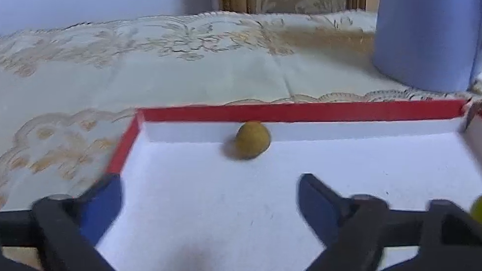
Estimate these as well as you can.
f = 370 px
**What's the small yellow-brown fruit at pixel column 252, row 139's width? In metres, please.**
0.029 m

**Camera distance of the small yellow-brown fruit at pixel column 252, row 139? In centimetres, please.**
28.4 cm

